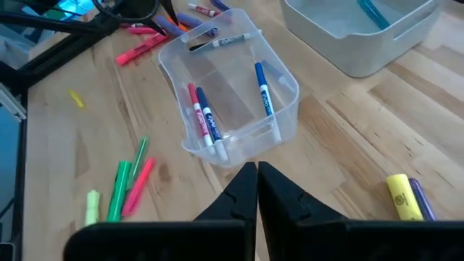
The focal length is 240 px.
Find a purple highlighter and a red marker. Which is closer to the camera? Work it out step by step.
Purple highlighter: pixel (419, 194), depth ≈ 23.0 cm
Red marker: pixel (152, 42), depth ≈ 49.1 cm
Comparison: 23.0 < 49.1
Closer: purple highlighter
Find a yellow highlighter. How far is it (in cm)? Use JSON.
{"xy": [407, 206], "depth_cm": 22.2}
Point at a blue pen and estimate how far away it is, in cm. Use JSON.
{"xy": [214, 133], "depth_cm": 32.9}
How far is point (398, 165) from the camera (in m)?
0.25
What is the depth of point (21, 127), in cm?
50.8
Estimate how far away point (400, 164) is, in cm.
25.1
